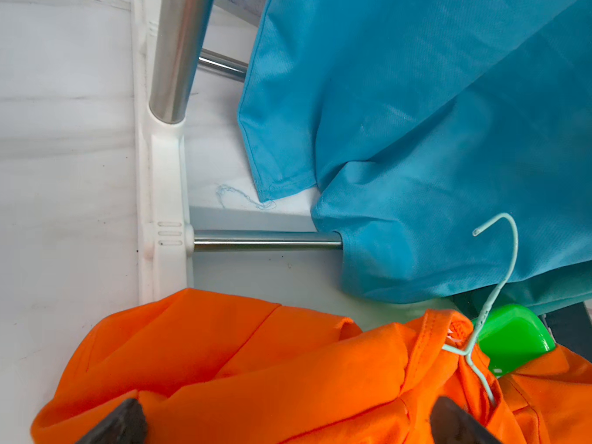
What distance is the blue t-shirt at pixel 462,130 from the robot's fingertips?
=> Distance from the fingertips to the blue t-shirt at pixel 462,130: 26.8 cm.
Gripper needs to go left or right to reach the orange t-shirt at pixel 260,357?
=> To bring the tool in line with the orange t-shirt at pixel 260,357, nudge it left.
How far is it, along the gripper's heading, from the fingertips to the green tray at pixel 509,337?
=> Only counting the approach direction, the green tray at pixel 509,337 is forward of the fingertip plane by 17.2 cm.
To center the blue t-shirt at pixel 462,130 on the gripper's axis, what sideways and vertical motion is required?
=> The alignment correction needed for the blue t-shirt at pixel 462,130 in the gripper's frame is 15.3 cm right and 5.9 cm up.
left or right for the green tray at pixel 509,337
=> Relative to the gripper, the green tray at pixel 509,337 is on the right.
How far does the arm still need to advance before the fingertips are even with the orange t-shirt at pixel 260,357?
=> Counting only the direction the gripper points, the orange t-shirt at pixel 260,357 is ahead of the jaw tips by 3.9 cm.
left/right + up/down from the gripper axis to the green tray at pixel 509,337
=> The sideways and vertical offset from the gripper's axis to the green tray at pixel 509,337 is 23.0 cm right and 12.8 cm down.
